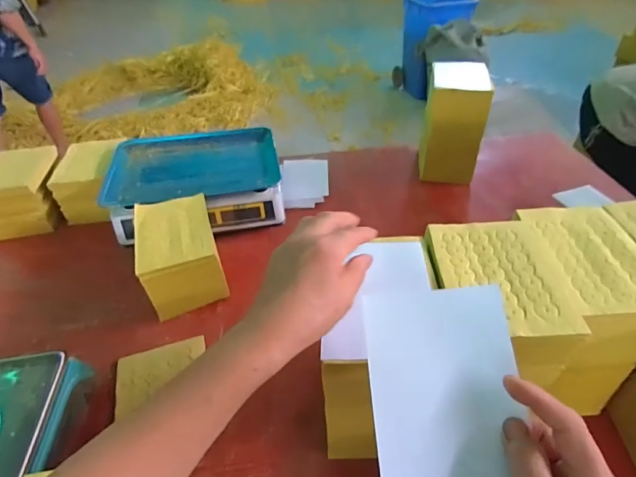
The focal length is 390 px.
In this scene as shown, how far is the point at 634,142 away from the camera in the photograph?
131.7cm

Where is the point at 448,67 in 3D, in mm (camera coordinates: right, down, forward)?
(286, -376, 842)

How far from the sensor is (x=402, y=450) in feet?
0.87

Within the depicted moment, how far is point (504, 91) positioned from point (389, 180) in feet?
6.25

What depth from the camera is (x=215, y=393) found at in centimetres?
26.1

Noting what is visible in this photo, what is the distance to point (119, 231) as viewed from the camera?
0.73 m

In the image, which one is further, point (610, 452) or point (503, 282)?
point (610, 452)

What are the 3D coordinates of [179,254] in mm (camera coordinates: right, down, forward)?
(-210, 25, 606)

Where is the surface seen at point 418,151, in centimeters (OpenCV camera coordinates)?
(25.6, -22.1, 97.7)

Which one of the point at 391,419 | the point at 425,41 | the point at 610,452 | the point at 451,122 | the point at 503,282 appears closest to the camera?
the point at 391,419

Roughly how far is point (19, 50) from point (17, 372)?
87.66 inches

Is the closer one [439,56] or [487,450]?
[487,450]

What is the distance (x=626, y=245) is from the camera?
417 millimetres

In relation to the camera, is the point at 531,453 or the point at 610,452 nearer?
the point at 531,453

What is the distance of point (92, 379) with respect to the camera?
0.56 m

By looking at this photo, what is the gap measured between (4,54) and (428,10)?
2348 millimetres

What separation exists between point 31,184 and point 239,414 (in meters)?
0.62

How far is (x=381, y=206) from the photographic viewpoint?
2.785 feet

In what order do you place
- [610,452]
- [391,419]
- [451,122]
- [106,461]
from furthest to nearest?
[451,122], [610,452], [391,419], [106,461]

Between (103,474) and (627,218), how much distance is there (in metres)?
0.57

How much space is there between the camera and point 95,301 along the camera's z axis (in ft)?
2.24

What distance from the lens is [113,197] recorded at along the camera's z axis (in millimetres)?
726

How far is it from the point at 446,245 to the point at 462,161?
48.1 centimetres
